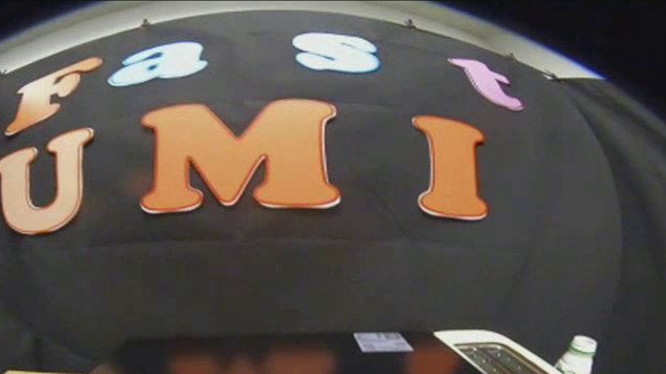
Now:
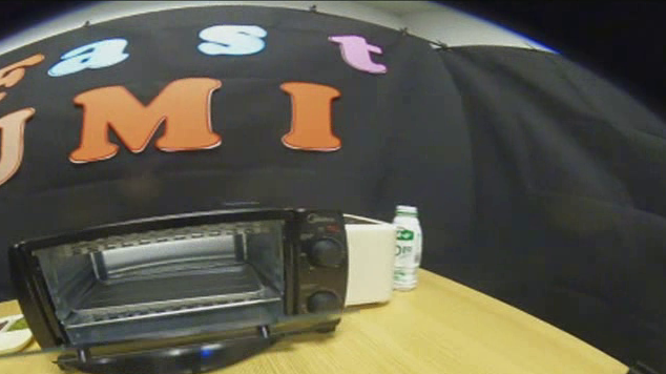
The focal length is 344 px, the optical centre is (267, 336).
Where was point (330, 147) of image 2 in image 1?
[475, 215]
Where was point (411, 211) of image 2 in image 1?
[584, 341]
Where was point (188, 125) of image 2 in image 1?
[296, 170]
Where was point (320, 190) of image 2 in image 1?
[461, 279]
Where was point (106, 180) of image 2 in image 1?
[189, 240]
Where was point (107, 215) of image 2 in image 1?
[194, 293]
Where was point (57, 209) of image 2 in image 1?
[129, 268]
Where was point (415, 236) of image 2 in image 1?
out of view
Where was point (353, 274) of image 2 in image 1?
out of view
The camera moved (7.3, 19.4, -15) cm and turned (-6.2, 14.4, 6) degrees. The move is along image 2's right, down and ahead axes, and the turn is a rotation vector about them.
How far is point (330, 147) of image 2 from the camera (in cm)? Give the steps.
Same point in image 1: (475, 215)
Lens distortion: too large to triangulate
Depth ≈ 82.9 cm
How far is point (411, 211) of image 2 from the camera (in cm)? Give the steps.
Same point in image 1: (584, 341)
Lens distortion: too large to triangulate
Depth ≈ 56.5 cm
